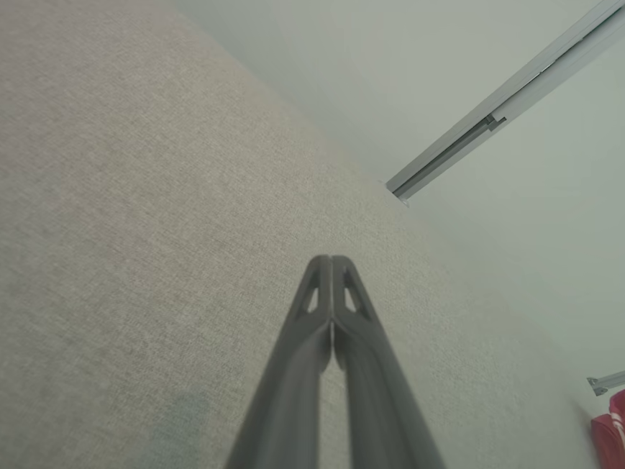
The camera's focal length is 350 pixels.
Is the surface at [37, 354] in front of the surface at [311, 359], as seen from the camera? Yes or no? no
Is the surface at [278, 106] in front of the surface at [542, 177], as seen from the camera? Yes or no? yes
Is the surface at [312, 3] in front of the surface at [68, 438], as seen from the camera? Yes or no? no
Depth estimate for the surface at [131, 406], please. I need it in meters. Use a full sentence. The z-distance from the camera to the surface at [131, 406] is 0.145 m.
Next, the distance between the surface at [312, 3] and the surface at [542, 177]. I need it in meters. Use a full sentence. The surface at [542, 177] lies at a distance from the surface at [312, 3] of about 0.573 m.
